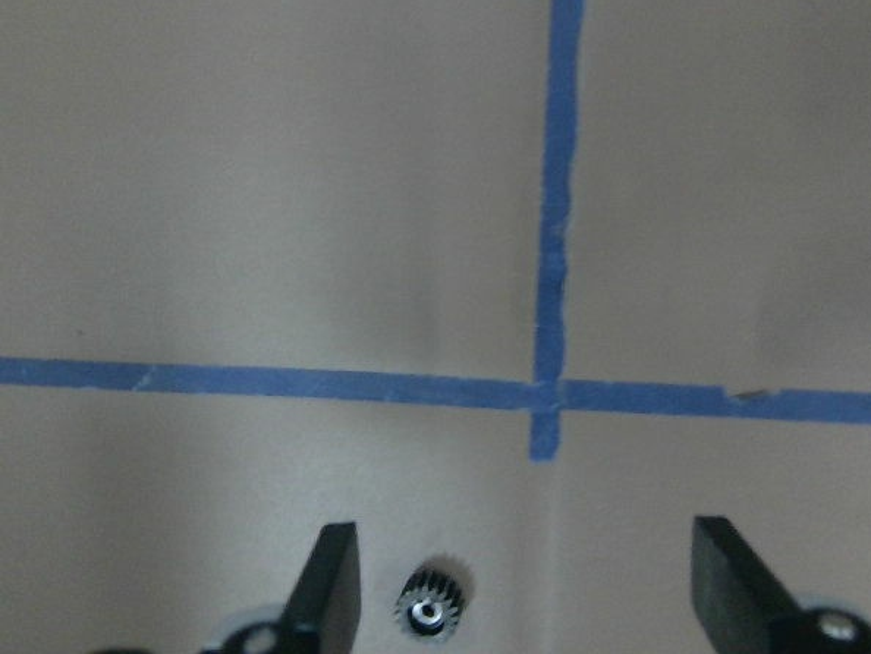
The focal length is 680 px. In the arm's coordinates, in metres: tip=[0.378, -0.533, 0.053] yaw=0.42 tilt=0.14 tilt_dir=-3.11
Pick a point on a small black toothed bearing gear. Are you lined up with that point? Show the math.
Small black toothed bearing gear: at (428, 610)
Where the gripper would land: (534, 465)
Gap right in the picture ≈ -0.038 m
Gap up in the picture ≈ -0.052 m
Picture right, in the arm's axes = (cos(yaw), sin(yaw)) = (cos(0.42), sin(0.42)) = (0.913, 0.408)
Picture up, in the arm's axes = (-sin(yaw), cos(yaw)) = (-0.408, 0.913)
Move = gap right * picture right + gap up * picture up = -0.038 * (0.913, 0.408) + (-0.052) * (-0.408, 0.913) = (-0.013, -0.063) m
Target = tip + move = (0.378, -0.533) + (-0.013, -0.063) = (0.365, -0.596) m
Distance to move = sqrt((-0.013)^2 + (-0.063)^2) = 0.064 m
Lined up (within 0.02 m)? 0.064 >= 0.02, so no
